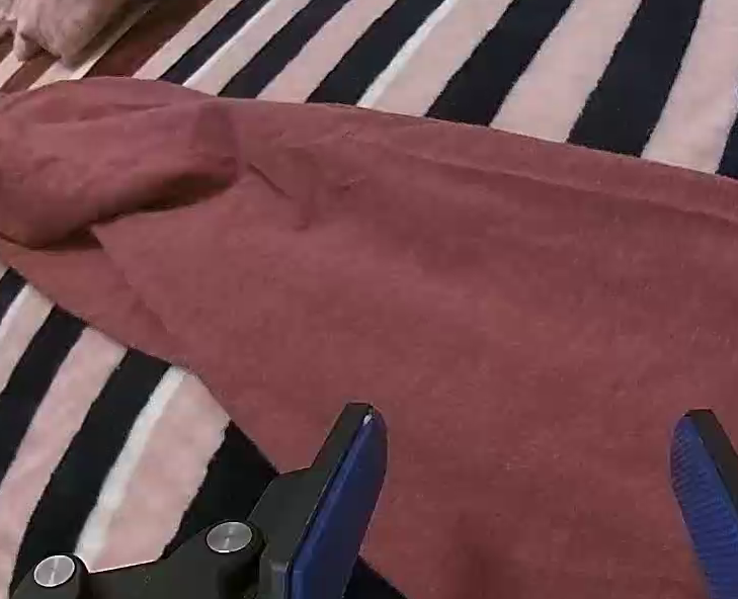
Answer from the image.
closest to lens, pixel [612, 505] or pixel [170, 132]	pixel [612, 505]
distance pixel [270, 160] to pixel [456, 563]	179 mm
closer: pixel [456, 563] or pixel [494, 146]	pixel [456, 563]
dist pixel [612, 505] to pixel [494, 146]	134 mm
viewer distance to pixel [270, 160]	263 mm
